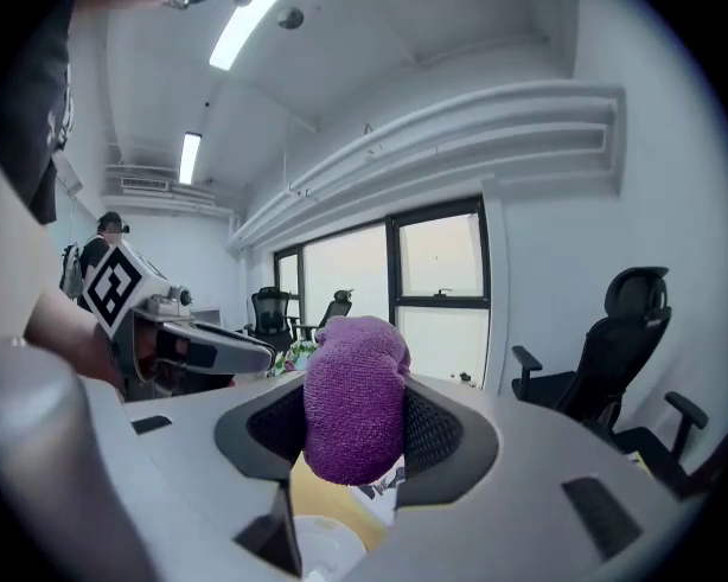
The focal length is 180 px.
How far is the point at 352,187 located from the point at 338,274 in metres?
1.111

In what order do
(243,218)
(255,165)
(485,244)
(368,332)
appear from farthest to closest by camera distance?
1. (243,218)
2. (255,165)
3. (485,244)
4. (368,332)

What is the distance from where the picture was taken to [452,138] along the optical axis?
90.5 centimetres

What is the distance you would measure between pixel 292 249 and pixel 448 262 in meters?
2.509

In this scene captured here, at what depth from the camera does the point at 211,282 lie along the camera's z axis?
3.013 metres

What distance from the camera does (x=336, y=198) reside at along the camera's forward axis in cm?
187.6

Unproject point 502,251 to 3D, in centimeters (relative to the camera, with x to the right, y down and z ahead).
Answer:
(93.7, -26.0, 103.5)

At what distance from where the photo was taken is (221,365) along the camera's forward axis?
0.121 m

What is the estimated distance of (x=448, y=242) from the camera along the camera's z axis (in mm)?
1541

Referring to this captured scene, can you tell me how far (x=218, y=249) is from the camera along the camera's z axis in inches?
122.40

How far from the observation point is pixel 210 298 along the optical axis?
2987 millimetres

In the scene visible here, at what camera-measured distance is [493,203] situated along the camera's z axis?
3.384ft

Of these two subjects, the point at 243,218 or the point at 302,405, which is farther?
the point at 243,218

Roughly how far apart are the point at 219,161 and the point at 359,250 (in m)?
2.985

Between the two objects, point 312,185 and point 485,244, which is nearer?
point 485,244

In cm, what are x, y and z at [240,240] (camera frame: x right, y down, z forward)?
(-230.9, -95.0, 286.2)

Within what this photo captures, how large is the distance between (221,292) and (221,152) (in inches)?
105.57

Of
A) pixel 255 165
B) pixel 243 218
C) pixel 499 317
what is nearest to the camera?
pixel 499 317

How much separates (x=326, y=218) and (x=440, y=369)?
208.8 centimetres

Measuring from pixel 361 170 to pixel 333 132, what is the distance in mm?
1021

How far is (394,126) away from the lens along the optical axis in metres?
0.857

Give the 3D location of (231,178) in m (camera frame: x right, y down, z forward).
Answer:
(-2.607, -2.237, 2.680)

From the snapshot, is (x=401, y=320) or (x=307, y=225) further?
(x=307, y=225)
